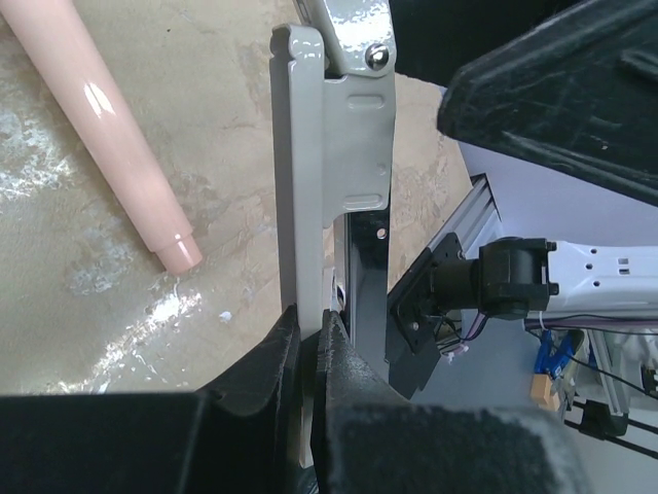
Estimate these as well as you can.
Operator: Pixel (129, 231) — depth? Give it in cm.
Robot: 26.3 cm from the camera.
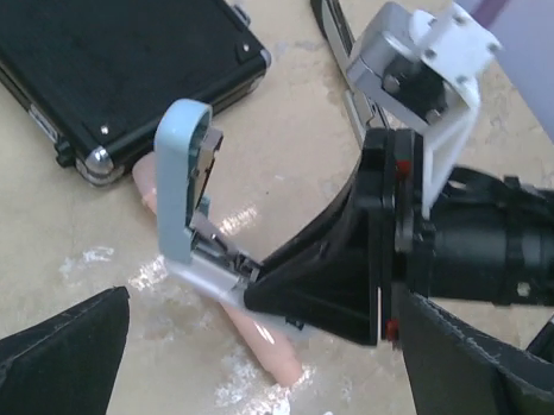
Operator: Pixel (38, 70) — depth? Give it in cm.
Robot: 36.4 cm from the camera.
